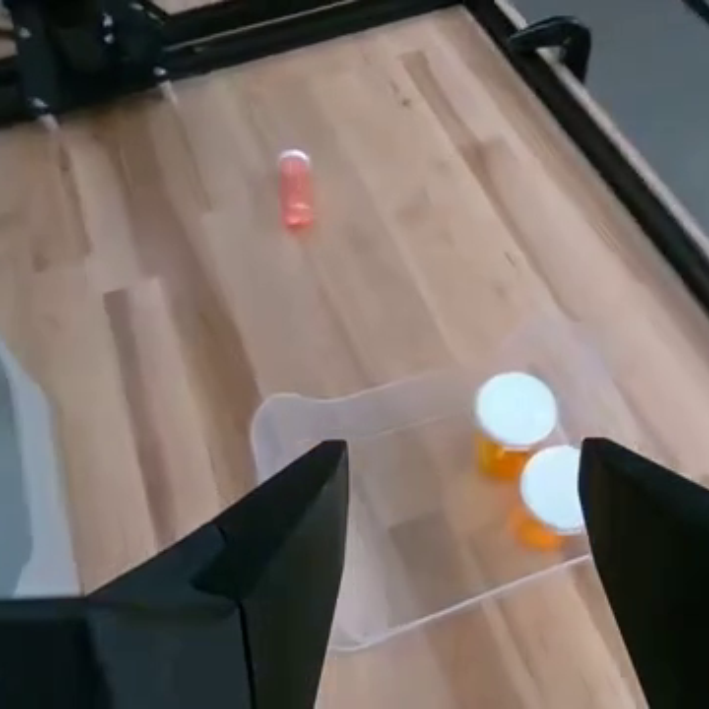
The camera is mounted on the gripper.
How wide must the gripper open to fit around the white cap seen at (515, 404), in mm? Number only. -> 45
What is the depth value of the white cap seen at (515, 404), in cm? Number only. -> 35.6
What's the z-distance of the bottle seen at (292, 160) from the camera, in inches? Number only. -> 20.2
